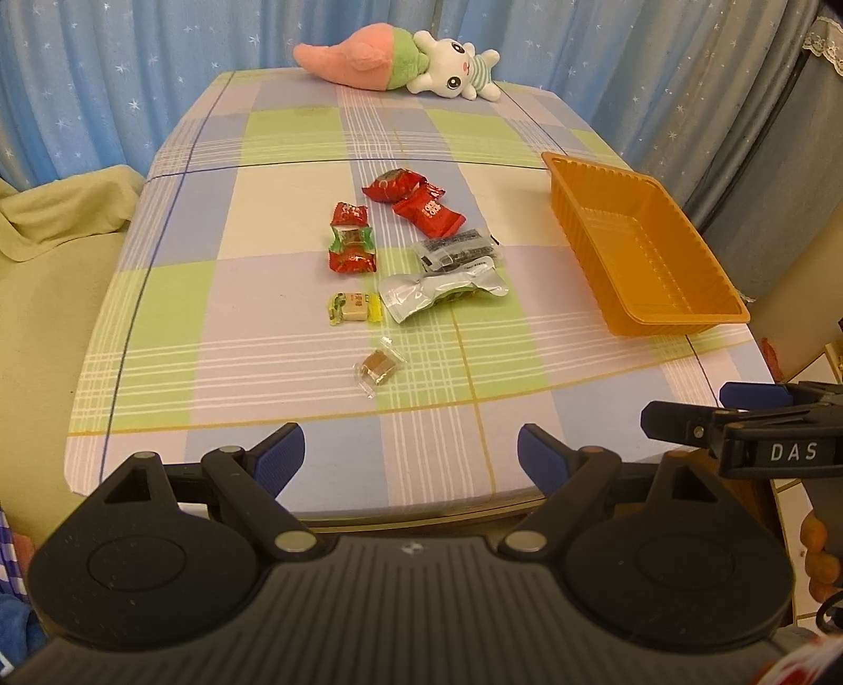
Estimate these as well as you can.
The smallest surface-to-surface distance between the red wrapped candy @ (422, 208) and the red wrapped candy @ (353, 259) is 7.0 centimeters.
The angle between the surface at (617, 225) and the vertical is 89°.
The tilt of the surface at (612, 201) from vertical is 16°.
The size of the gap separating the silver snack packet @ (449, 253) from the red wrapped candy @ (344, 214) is 5.8 centimeters.
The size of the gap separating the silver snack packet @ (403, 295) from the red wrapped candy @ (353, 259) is 1.3 centimeters.
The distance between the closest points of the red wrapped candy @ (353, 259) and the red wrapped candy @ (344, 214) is 4.5 centimeters.
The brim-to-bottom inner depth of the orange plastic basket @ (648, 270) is 6.4 centimeters.
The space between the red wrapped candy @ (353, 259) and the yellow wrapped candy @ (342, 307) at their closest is 2.3 centimeters.
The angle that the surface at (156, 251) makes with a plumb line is 90°.
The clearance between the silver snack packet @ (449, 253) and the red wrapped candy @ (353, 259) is 4.2 centimeters.
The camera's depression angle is 56°.
